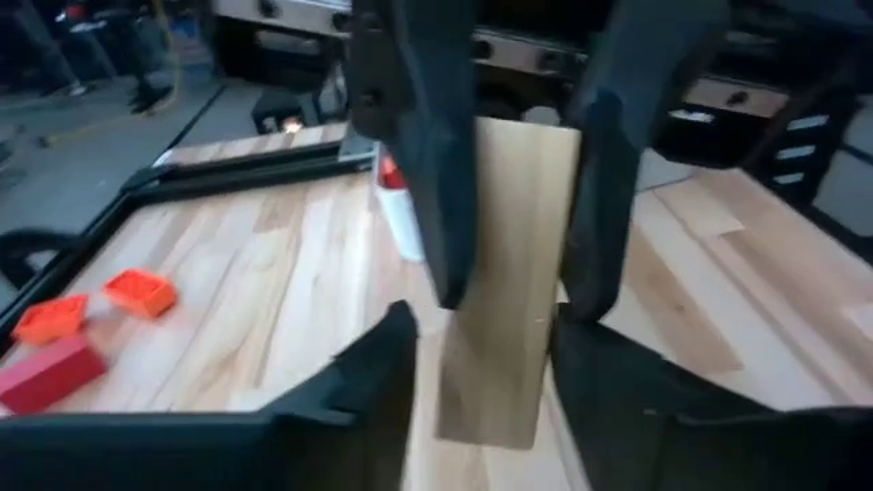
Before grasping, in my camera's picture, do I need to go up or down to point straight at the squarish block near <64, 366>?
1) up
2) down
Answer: 2
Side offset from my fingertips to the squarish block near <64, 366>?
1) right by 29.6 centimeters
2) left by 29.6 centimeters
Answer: 2
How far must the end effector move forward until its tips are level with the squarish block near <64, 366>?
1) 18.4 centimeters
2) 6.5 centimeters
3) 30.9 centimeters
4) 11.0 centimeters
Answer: 1
